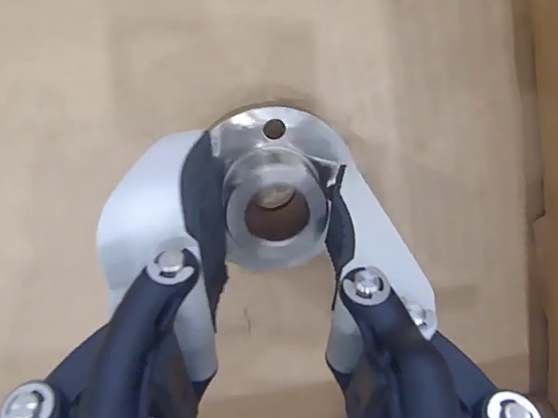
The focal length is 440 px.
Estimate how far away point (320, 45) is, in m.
0.139
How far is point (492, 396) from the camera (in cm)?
7.4
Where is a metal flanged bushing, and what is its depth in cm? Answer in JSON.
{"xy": [279, 158], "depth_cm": 12.6}
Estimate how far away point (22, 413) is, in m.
0.069
